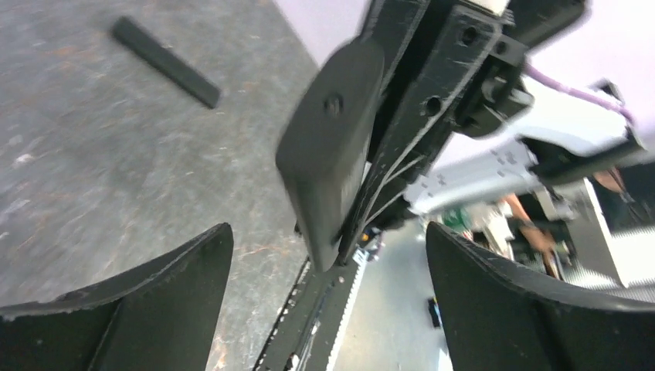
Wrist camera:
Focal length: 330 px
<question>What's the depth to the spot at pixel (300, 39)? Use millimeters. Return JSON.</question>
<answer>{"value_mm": 759}</answer>
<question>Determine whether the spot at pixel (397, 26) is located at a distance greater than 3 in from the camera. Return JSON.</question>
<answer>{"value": true}</answer>
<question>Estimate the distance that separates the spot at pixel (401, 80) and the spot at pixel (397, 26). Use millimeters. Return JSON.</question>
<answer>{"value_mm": 22}</answer>
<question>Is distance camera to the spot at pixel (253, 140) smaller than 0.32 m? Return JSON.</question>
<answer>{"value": false}</answer>
